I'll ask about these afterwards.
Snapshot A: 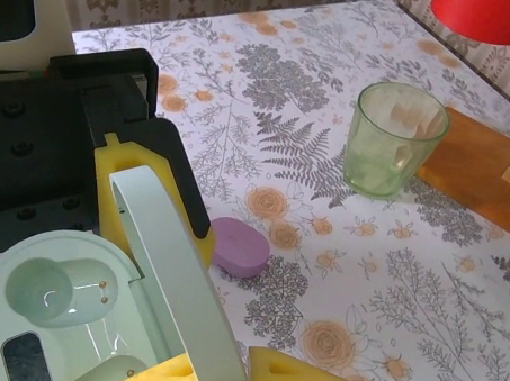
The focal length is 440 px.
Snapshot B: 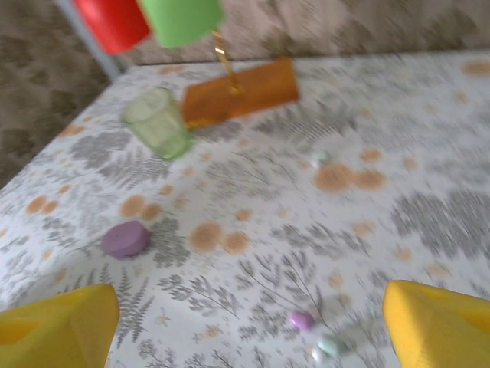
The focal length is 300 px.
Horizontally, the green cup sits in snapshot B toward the left.
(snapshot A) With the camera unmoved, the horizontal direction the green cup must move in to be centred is left.
